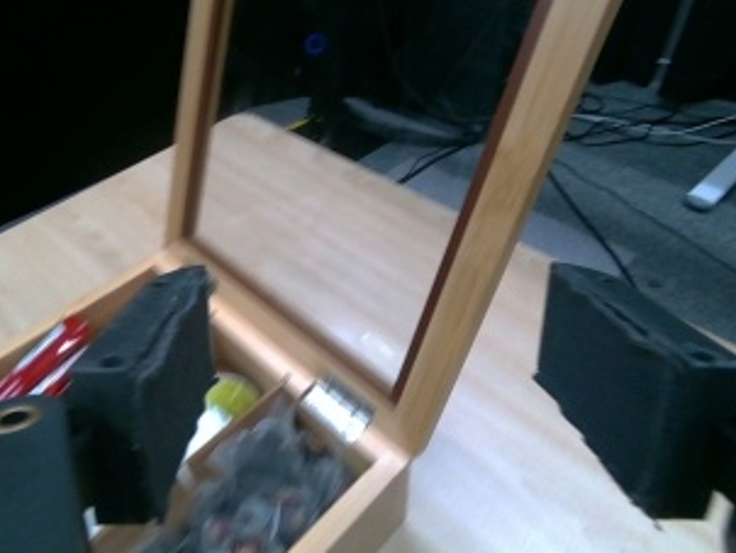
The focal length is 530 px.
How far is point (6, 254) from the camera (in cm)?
49.8
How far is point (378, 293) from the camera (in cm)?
27.4
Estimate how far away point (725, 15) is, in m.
1.620
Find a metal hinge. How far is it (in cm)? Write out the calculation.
Location: (332, 403)
Endpoints: (312, 388), (363, 429)
Size in pixels = √((363 - 312)² + (429 - 388)²) = 65 px
True size ≈ 3.5 cm
Depth = focal length · true size / size in pixels = 530 · 3.5 / 65 = 28.5 cm
